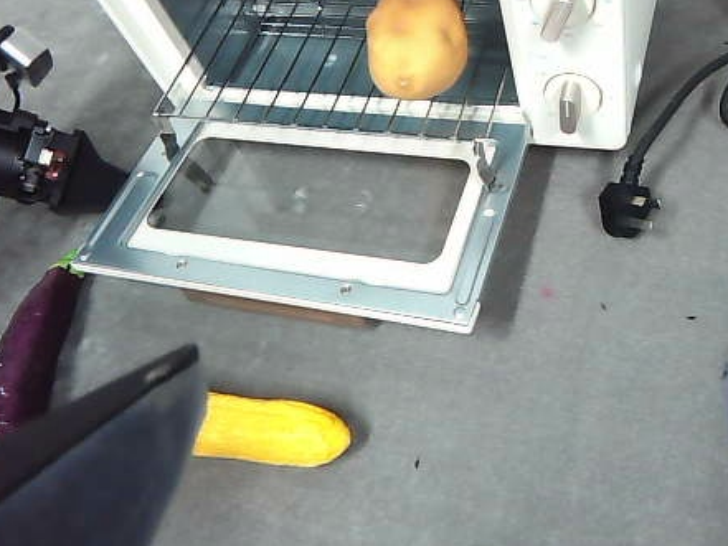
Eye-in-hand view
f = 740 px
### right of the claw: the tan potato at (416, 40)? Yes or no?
no

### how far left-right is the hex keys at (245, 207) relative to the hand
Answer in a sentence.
I can't spot any hex keys.

